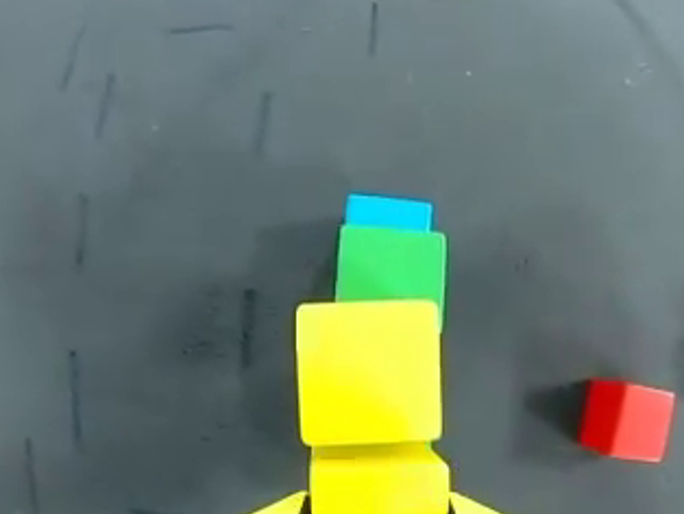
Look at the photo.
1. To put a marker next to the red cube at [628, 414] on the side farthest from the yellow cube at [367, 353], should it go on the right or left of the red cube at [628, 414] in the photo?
Right.
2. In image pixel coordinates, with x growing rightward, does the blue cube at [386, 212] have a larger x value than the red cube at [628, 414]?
No.
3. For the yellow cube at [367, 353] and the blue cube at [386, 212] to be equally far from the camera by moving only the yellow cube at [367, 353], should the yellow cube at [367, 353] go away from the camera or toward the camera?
Away from the camera.
